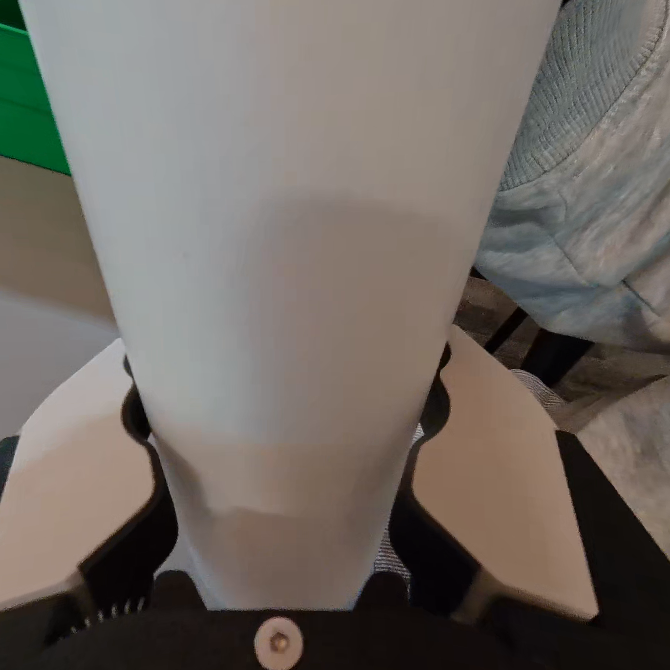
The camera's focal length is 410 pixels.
From where this photo was taken, how far away is the spot at pixel column 224, row 28, in cm? Round it. Just the number.
4
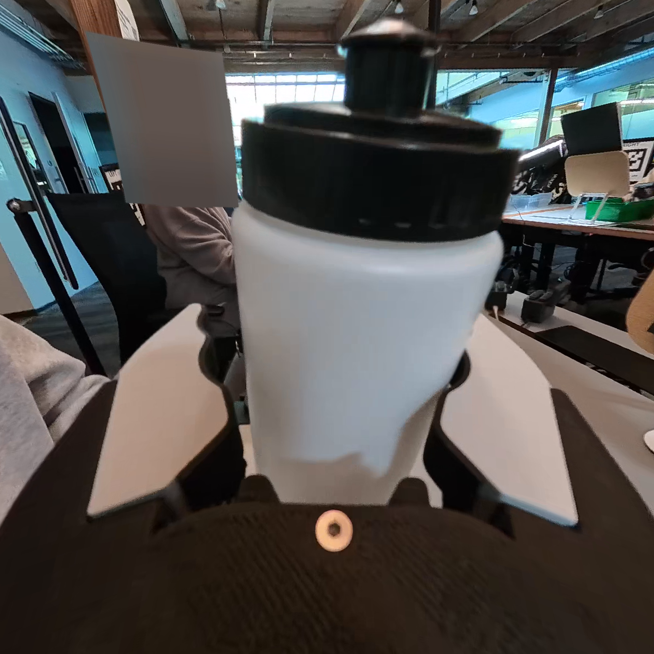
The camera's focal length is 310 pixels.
From where this photo was taken, how far away is the spot at pixel column 1, row 222, in cm? Round it. Just the number.
315
